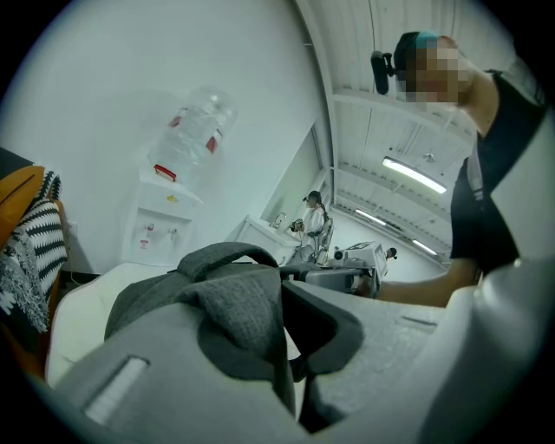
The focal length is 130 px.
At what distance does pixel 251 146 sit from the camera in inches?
40.28

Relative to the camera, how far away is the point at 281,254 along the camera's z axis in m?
1.35

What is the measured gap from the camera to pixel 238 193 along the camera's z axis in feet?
3.78

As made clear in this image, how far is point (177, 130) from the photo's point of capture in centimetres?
38.5

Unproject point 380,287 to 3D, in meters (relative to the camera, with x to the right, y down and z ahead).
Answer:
(0.175, 0.116, 0.173)

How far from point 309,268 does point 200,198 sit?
0.94 meters

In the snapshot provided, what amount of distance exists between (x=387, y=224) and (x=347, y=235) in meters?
1.51

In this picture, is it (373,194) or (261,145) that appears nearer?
(261,145)

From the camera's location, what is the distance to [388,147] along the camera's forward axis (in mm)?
1684

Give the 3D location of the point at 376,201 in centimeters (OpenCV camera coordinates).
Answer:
(312.4, -54.4, 350.5)

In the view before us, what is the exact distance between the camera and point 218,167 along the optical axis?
877mm

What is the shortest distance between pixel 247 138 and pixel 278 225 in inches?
47.07

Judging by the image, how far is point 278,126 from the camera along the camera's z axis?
1.14 meters

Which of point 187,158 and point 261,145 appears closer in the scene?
point 187,158

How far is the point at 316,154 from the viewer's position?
2553 mm

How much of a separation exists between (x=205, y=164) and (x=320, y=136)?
225.3cm

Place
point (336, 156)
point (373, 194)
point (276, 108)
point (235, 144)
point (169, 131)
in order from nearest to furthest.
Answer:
point (169, 131)
point (235, 144)
point (276, 108)
point (336, 156)
point (373, 194)

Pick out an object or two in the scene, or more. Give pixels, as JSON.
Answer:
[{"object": "clear bottle", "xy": [195, 130]}]
